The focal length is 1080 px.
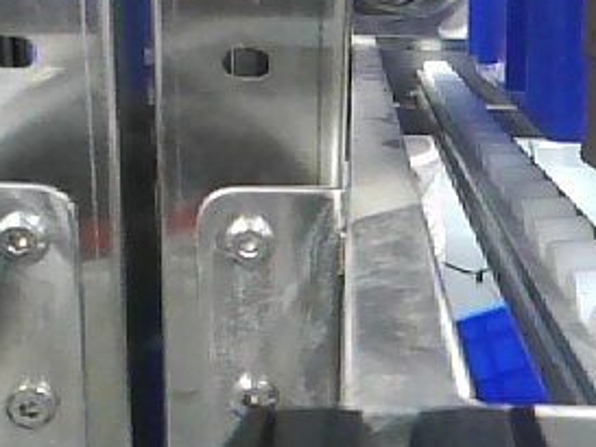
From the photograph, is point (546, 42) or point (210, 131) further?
point (546, 42)

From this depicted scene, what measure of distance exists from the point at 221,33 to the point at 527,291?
12.4 cm

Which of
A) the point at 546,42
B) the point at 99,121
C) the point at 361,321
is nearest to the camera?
the point at 361,321

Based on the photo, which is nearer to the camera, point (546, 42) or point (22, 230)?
point (22, 230)

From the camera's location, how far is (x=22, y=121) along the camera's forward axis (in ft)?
0.909

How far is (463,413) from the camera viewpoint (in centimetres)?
10.4

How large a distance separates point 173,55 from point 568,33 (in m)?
0.374

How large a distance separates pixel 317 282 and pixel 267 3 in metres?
0.077

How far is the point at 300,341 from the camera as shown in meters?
0.300

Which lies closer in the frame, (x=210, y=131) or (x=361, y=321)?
(x=361, y=321)

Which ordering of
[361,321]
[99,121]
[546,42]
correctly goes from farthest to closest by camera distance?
[546,42] → [99,121] → [361,321]

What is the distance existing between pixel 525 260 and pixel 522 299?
27 millimetres

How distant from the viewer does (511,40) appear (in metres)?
0.694

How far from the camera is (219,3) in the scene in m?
0.269

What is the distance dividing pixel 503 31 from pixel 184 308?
491 mm

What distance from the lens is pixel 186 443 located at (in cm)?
31.0

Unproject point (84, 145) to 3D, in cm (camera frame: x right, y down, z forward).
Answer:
(-5.4, -2.0, 27.9)

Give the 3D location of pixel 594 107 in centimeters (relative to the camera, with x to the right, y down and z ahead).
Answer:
(15.1, -5.9, 53.9)

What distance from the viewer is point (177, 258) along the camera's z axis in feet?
0.961

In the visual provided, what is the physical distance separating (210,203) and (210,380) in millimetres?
51

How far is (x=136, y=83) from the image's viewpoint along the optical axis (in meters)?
0.280

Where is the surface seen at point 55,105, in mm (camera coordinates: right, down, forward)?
(-60, -30, 275)

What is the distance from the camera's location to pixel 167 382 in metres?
0.306
